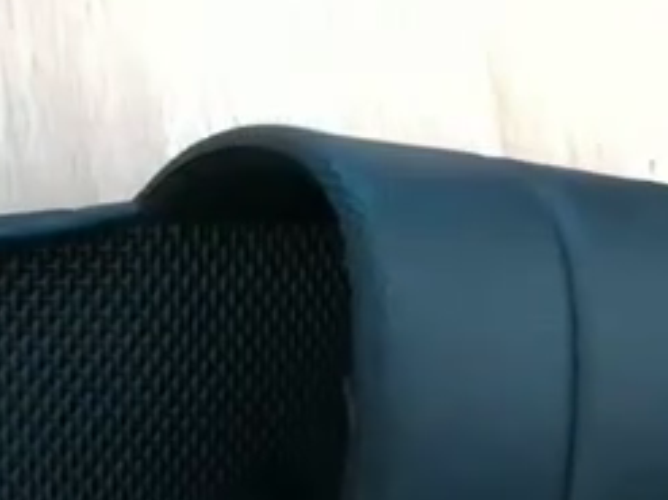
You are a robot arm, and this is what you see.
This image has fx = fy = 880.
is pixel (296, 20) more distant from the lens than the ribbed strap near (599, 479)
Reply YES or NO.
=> YES
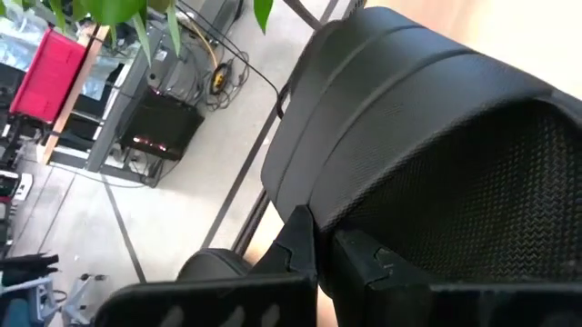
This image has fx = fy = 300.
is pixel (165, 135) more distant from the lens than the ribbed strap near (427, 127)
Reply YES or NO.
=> YES
